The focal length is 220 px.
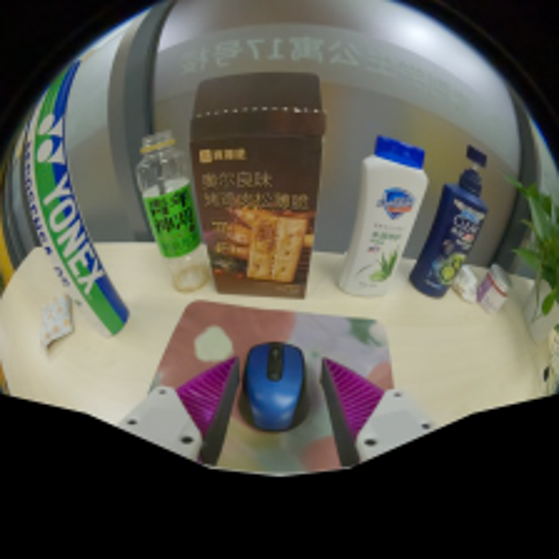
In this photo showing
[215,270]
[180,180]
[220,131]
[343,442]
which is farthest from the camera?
[215,270]

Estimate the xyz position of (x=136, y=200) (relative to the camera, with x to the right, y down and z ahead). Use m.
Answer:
(-0.291, -0.157, 0.349)

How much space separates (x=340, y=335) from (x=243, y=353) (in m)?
0.110

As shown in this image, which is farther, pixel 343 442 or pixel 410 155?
pixel 410 155

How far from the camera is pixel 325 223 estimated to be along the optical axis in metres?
0.436

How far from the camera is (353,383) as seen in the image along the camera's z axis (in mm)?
119

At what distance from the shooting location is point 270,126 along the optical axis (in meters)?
0.144

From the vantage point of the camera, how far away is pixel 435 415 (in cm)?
15.3

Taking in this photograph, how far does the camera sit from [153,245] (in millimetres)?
379

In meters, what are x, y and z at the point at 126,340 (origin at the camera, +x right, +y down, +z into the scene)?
(-0.201, 0.081, 0.224)

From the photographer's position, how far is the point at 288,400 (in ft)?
0.494

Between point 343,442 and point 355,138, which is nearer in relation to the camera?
point 343,442

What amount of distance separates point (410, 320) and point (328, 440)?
0.621 feet

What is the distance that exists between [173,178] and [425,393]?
0.362 meters

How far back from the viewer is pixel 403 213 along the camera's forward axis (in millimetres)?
197

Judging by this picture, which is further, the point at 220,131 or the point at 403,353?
the point at 403,353

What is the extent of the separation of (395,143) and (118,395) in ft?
1.307

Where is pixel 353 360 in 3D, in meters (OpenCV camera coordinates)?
(0.078, 0.088, 0.213)

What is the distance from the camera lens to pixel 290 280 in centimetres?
25.9

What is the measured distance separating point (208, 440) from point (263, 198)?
0.188 metres

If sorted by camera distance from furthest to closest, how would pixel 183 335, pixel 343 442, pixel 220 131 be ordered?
pixel 183 335
pixel 220 131
pixel 343 442

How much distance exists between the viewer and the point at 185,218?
22.6 centimetres

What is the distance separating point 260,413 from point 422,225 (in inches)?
18.82
